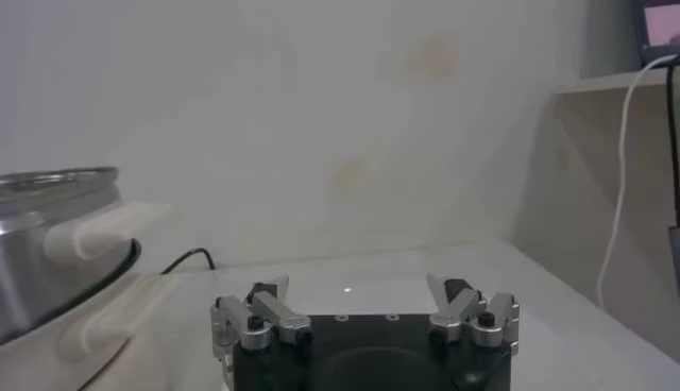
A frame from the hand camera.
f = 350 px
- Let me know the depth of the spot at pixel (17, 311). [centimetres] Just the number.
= 19.3
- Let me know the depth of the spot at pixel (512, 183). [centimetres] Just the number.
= 61.2
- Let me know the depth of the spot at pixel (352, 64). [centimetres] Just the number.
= 55.7
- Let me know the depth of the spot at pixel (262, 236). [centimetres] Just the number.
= 61.9
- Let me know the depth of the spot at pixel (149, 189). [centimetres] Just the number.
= 60.1
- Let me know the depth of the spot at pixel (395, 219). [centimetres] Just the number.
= 61.9
